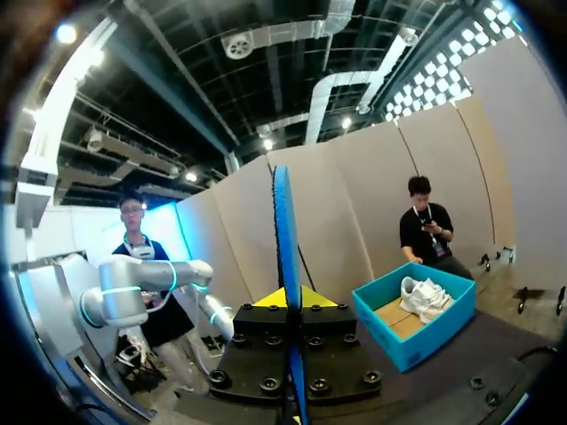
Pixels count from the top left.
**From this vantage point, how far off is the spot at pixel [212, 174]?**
approximately 6.2 m

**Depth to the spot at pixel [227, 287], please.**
approximately 2.0 m

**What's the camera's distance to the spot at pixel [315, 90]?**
approximately 3.8 m

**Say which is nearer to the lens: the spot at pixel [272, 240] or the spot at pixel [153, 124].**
the spot at pixel [272, 240]

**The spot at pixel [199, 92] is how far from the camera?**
approximately 3.2 m

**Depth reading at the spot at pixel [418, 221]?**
approximately 1.3 m

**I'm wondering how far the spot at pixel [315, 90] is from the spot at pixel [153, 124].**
approximately 3.9 m

